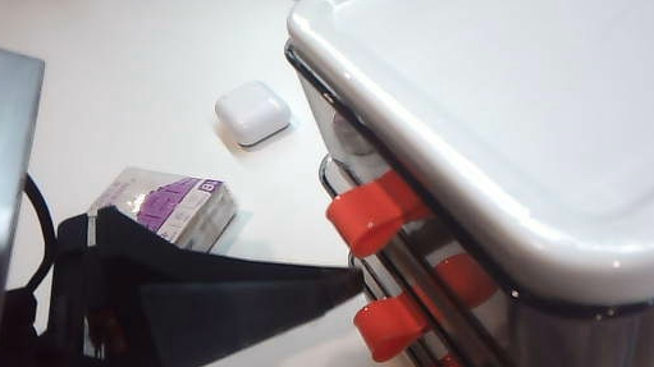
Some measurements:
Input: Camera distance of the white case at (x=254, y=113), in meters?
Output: 0.390 m
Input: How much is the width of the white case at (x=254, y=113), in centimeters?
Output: 4.0 cm
